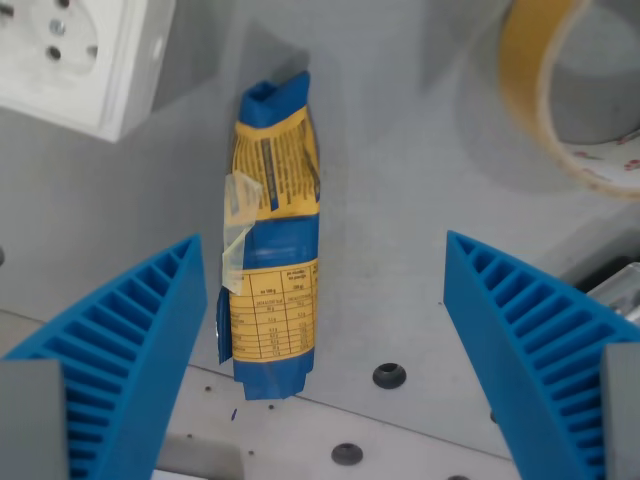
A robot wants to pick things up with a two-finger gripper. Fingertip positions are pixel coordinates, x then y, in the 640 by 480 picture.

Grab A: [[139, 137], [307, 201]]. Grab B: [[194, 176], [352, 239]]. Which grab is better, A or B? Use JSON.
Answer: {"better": "B", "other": "finger_hits_object"}

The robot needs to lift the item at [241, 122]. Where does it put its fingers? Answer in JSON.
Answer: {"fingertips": [[203, 239], [342, 241]]}

